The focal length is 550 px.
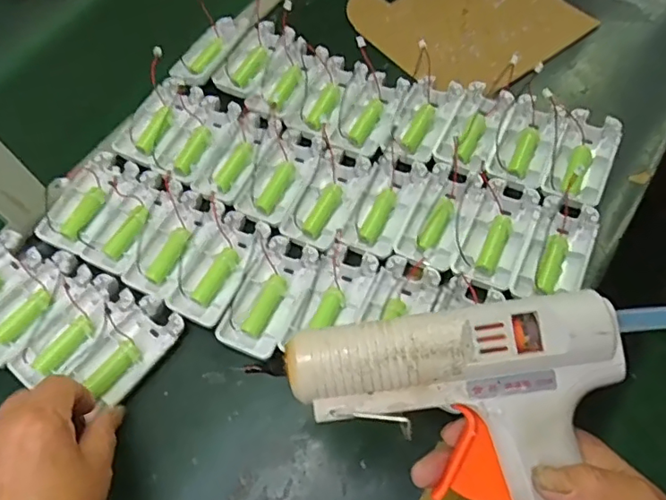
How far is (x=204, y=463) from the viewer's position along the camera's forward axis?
371 millimetres

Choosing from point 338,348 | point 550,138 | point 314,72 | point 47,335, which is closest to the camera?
point 338,348

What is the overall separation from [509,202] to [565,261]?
0.202 ft

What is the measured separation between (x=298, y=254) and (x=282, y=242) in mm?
16

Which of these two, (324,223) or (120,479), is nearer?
(120,479)

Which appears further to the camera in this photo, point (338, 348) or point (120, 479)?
point (120, 479)

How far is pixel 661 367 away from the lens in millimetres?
1068

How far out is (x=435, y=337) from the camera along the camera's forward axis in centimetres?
28.0

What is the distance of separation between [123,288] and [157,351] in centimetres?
5.9

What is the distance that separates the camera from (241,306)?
40.9cm

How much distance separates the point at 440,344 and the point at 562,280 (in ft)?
0.552

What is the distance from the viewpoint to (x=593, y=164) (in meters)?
0.439

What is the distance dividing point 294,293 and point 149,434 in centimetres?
14.1

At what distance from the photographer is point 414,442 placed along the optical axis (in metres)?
0.369

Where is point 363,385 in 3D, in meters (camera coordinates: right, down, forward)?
(0.016, 0.070, 0.282)

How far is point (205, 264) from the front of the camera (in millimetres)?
429

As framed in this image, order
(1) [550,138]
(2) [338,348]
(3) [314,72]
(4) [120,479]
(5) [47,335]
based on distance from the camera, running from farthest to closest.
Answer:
(3) [314,72]
(1) [550,138]
(5) [47,335]
(4) [120,479]
(2) [338,348]

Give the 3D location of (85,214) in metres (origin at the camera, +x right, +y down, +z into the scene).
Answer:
(-0.206, -0.029, 0.458)

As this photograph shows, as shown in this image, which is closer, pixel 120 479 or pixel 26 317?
pixel 120 479

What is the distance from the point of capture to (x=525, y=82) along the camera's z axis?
0.465m

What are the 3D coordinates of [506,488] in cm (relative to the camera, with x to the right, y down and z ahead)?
(9.1, 12.5, 28.8)

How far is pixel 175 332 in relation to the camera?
1.324 feet

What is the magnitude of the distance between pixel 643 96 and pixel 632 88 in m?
0.018
